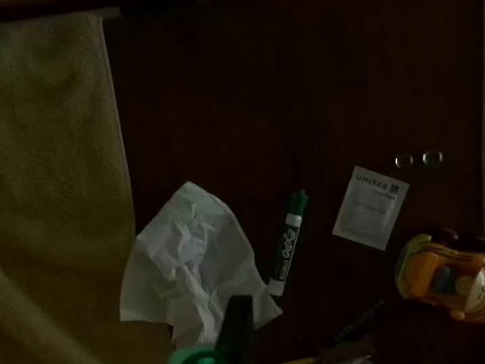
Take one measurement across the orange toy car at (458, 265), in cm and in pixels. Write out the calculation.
Physical size ~ 8.0 cm
Endpoints: (441, 305), (470, 237)
Size in the image = sqrt((470 - 441)**2 + (305 - 237)**2) = 74 px
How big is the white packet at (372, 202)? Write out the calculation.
Physical size ~ 7.9 cm
Endpoints: (358, 242), (382, 174)
Size in the image = sqrt((382 - 358)**2 + (242 - 174)**2) = 72 px
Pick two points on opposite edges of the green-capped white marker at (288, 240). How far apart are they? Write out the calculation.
Physical size ~ 12.2 cm
Endpoints: (273, 295), (302, 190)
Size in the image = sqrt((302 - 273)**2 + (295 - 190)**2) = 109 px
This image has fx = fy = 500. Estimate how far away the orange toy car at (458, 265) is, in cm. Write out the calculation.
Distance = focal length * physical size / size in the image = 500 * 8.0 / 74 = 54.1 cm
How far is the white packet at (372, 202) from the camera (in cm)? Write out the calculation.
Distance = focal length * physical size / size in the image = 500 * 7.9 / 72 = 54.9 cm
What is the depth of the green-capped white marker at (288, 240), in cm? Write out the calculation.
Distance = focal length * physical size / size in the image = 500 * 12.2 / 109 = 56.0 cm
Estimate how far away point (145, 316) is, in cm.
56.4
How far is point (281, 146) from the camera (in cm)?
54.0
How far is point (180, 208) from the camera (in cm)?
52.7
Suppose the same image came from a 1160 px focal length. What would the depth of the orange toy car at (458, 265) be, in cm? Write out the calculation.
Distance = focal length * physical size / size in the image = 1160 * 8.0 / 74 = 125.4 cm
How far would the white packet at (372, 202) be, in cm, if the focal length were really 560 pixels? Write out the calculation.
Distance = focal length * physical size / size in the image = 560 * 7.9 / 72 = 61.4 cm
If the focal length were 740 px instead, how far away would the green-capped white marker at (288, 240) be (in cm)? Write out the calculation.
Distance = focal length * physical size / size in the image = 740 * 12.2 / 109 = 82.8 cm
